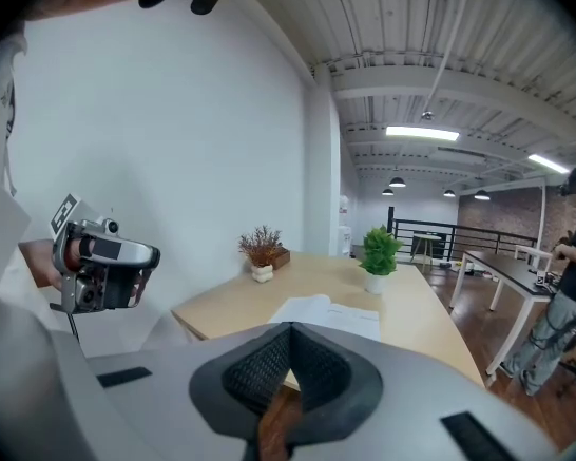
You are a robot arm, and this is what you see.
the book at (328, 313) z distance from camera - 0.5 m
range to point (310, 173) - 1.7 m
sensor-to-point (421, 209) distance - 4.3 m
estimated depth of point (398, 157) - 4.2 m
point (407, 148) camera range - 3.5 m
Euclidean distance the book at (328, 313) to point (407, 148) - 5.0 m
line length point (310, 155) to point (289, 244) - 1.0 m
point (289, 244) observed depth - 1.4 m
